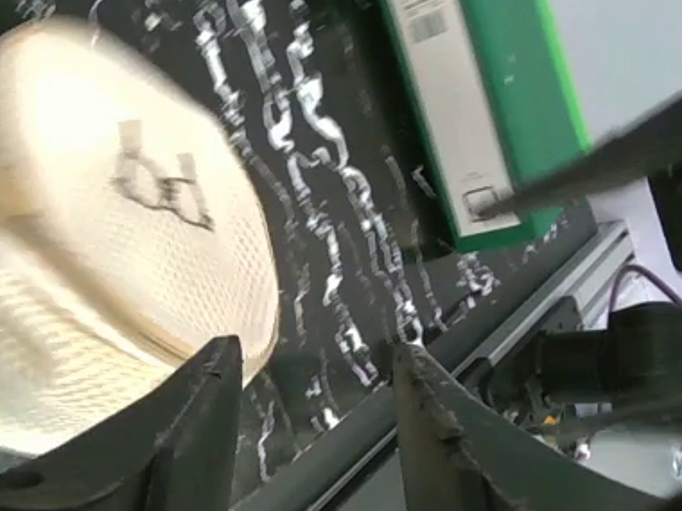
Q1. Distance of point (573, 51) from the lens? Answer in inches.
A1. Approximately 32 in.

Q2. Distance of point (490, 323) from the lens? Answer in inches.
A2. Approximately 23 in.

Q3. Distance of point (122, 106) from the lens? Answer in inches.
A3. Approximately 10 in.

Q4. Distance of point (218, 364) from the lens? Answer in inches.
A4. Approximately 5 in.

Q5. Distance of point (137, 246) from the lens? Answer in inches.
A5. Approximately 10 in.

